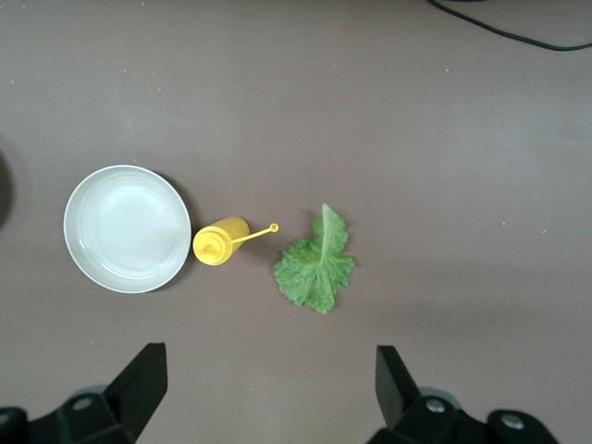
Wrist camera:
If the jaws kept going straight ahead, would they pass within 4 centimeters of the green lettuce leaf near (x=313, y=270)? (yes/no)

No

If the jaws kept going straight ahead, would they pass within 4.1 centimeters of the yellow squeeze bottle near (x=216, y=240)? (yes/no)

No

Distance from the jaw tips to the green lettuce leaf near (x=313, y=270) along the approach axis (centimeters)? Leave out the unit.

37.6

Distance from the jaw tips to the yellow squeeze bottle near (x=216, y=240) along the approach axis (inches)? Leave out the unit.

10.0

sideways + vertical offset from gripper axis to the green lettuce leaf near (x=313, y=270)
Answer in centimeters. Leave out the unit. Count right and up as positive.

[3.7, -5.5]

